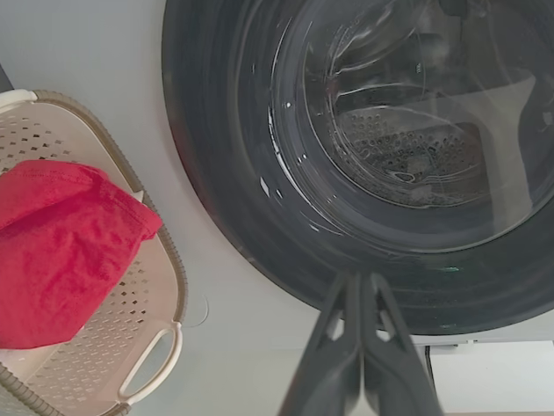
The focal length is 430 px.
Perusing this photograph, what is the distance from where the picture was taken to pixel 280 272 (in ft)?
1.560

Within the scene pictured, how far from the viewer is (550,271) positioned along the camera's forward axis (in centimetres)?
39.8

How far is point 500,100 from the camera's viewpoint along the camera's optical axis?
0.402 m

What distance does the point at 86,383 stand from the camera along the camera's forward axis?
420mm

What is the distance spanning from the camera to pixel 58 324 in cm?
35.8

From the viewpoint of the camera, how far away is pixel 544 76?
14.59 inches

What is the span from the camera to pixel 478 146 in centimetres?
42.7

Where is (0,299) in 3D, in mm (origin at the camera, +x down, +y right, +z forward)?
(64, -190, 324)

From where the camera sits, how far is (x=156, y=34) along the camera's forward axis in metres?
0.432

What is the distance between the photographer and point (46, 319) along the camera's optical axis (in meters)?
0.350
